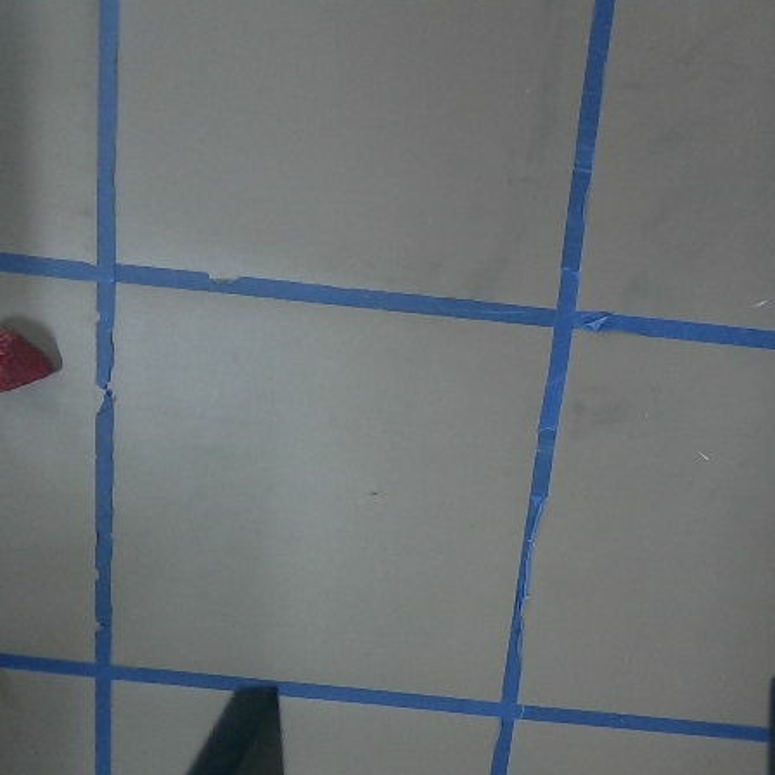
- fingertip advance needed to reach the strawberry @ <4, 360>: 0.250 m
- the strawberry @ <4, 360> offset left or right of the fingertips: left: 0.245 m
